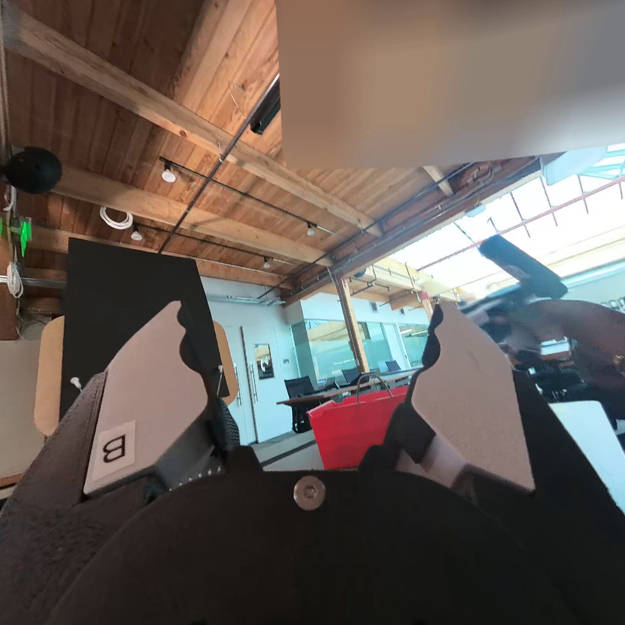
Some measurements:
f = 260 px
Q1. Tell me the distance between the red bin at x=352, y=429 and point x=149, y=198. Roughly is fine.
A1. 372 centimetres.

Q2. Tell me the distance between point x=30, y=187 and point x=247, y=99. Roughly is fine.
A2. 198 centimetres.

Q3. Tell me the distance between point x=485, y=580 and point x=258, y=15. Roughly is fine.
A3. 292 centimetres.

